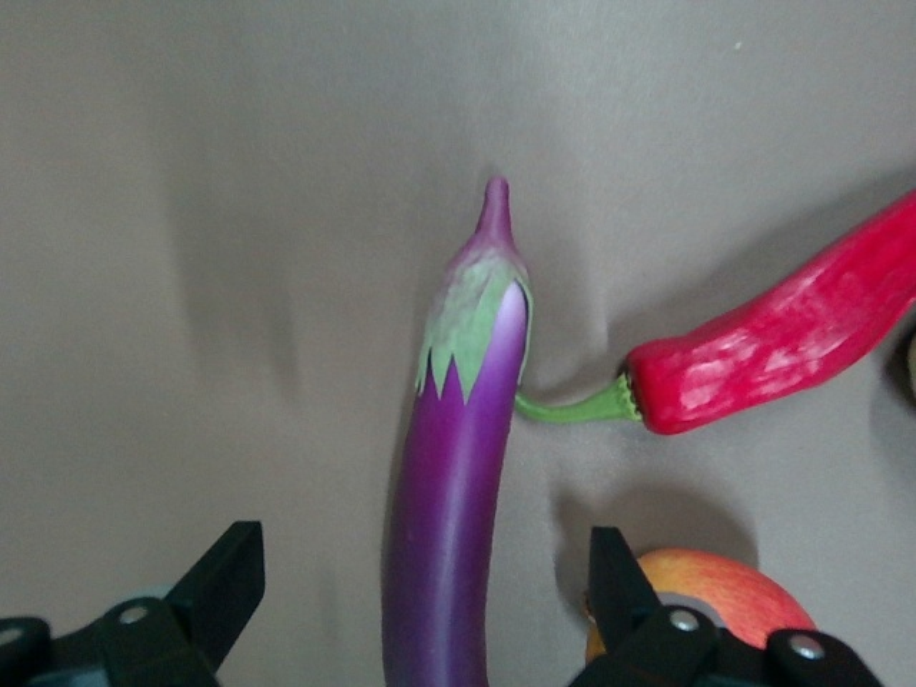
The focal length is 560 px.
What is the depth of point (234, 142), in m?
0.214
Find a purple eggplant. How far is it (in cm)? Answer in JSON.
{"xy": [478, 325], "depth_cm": 17.6}
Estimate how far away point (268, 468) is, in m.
0.232
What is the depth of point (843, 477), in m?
0.211
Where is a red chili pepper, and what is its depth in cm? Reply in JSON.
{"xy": [790, 339], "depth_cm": 18.0}
